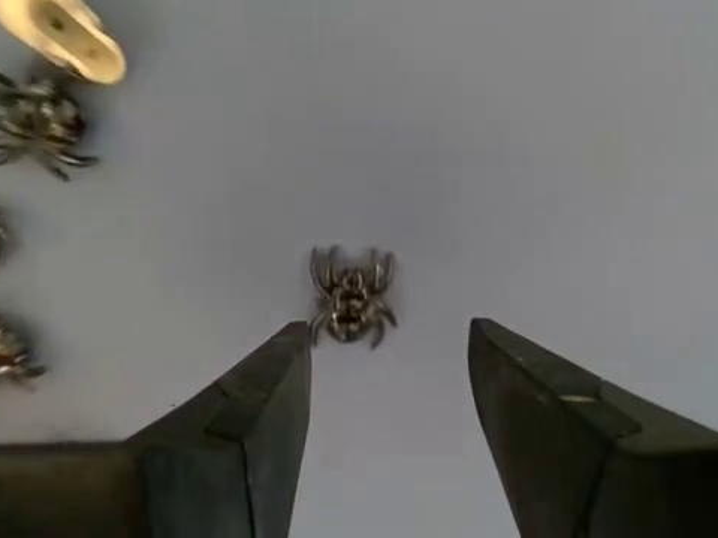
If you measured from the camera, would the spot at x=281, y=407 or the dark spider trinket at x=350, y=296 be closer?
spot at x=281, y=407
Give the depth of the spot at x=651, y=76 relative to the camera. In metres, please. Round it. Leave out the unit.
0.13
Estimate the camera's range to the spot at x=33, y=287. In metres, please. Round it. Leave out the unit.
0.13
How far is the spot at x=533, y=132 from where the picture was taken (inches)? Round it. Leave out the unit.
5
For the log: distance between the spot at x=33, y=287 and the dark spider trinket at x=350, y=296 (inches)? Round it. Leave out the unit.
3
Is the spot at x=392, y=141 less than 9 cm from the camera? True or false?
false
